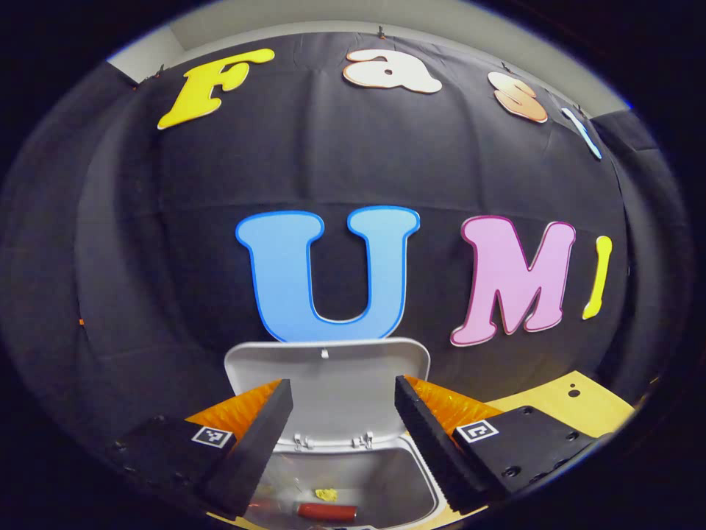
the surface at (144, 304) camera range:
16 inches
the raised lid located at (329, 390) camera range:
8 inches
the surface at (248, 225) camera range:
16 inches
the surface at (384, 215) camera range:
16 inches
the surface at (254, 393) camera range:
4 inches
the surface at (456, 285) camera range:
17 inches
